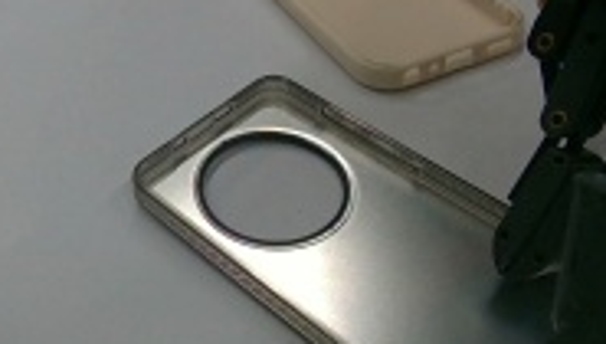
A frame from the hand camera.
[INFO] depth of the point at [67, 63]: 0.304 m.
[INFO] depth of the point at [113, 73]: 0.300 m.
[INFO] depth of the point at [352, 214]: 0.251 m.
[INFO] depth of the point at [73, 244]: 0.233 m.
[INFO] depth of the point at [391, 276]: 0.234 m.
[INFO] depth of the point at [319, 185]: 0.260 m.
